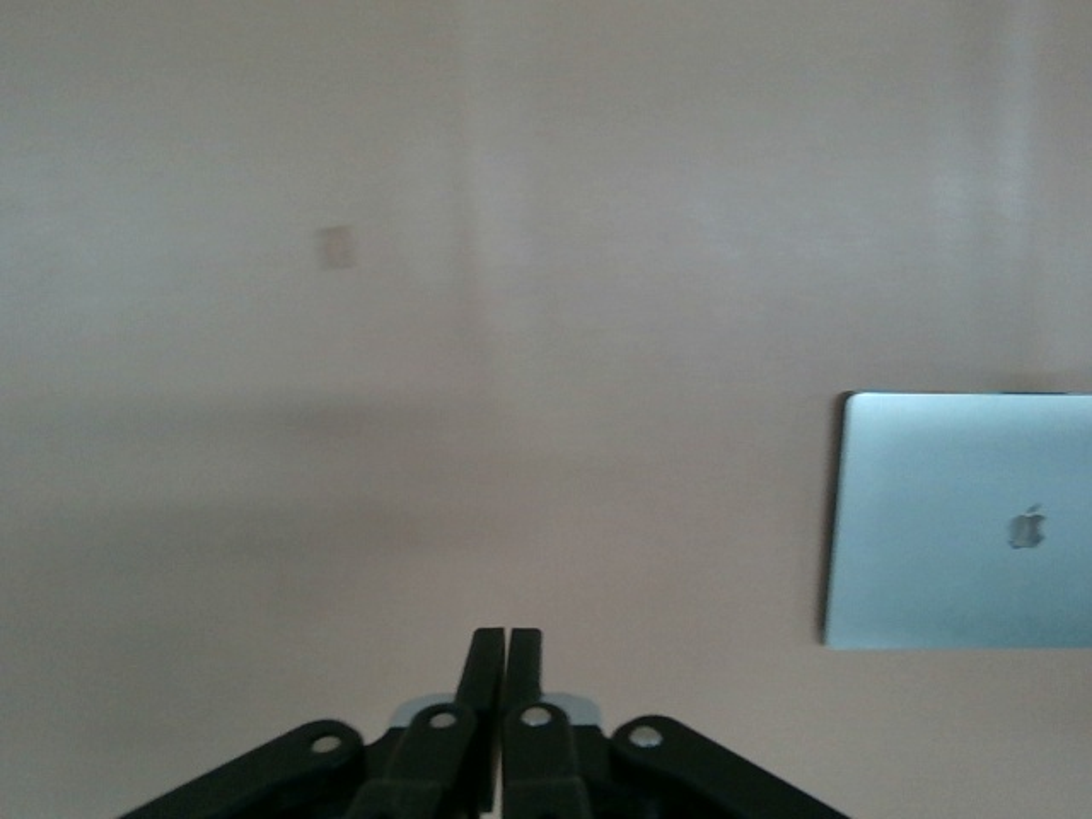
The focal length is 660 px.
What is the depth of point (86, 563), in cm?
50.2
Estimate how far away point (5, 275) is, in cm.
46.6
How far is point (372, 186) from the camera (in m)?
0.47
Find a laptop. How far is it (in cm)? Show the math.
Position in the image: (961, 538)
Opposite edges: (958, 394), (958, 647)
Span in pixels = 647 - 394 = 253 px
Real span ≈ 20.9 cm
Depth = focal length * real span / span in pixels = 660 * 20.9 / 253 = 54.5 cm
